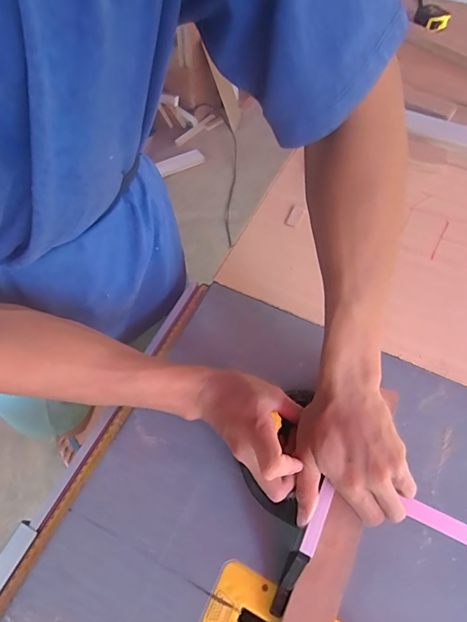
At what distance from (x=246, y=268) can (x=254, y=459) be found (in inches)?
11.53

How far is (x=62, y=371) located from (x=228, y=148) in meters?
1.69

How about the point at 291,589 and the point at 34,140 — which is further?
the point at 291,589

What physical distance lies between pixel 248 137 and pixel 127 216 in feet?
5.18

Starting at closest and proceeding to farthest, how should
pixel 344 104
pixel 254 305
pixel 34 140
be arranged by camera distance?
pixel 34 140, pixel 344 104, pixel 254 305

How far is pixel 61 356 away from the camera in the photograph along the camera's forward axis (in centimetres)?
37.4

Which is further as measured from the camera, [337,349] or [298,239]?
[298,239]

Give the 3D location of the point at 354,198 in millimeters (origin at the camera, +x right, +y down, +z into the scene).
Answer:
(94, -88, 316)

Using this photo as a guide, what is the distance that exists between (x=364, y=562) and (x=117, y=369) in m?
0.31

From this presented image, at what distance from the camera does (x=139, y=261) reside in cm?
50.5

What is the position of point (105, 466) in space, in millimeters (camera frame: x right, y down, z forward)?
(-141, 172, 448)

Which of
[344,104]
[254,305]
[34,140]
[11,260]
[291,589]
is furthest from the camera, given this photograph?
[254,305]

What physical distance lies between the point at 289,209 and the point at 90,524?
50.5 centimetres

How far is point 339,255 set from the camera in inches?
13.45

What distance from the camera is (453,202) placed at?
65.8cm

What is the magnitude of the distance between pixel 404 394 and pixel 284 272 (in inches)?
8.87

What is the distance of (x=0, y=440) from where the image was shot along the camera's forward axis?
46.10 inches

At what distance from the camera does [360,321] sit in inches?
14.12

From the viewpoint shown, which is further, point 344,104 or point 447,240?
point 447,240

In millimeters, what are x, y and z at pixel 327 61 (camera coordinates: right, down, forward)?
(54, -144, 234)

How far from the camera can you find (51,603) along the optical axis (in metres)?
0.38

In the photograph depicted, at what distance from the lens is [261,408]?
0.39m

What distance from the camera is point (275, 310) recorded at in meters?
0.56
